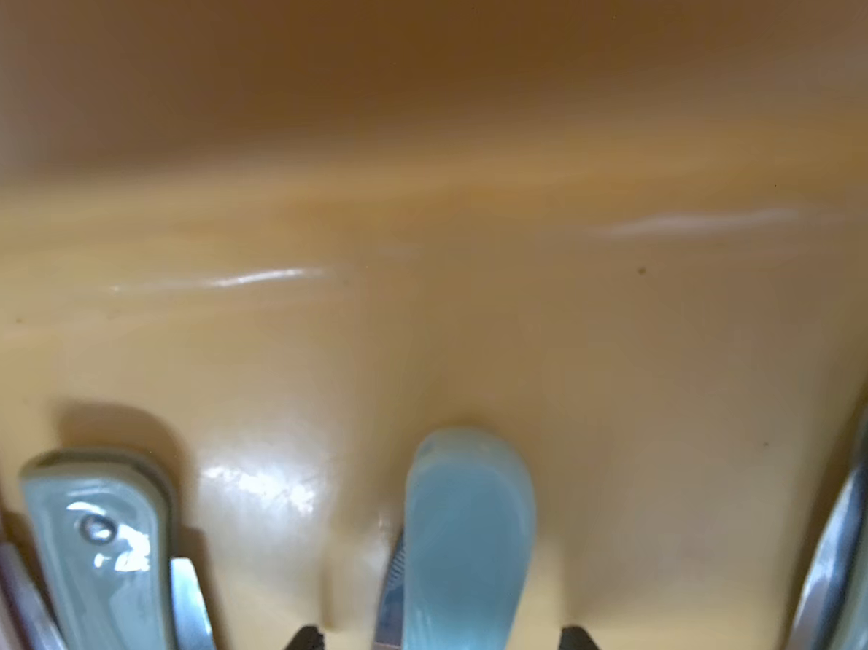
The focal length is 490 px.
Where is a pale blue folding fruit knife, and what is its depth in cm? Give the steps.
Pixel: (451, 596)
Endpoints: (378, 616), (505, 644)
Apparent size = sqrt((505 - 378)^2 + (644 - 616)^2) = 130 px
Actual size ≈ 2.5 cm
Depth = focal length * actual size / apparent size = 490 * 2.5 / 130 = 9.4 cm
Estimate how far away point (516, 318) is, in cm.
8.3
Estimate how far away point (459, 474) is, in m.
0.08
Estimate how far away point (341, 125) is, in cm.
7.4
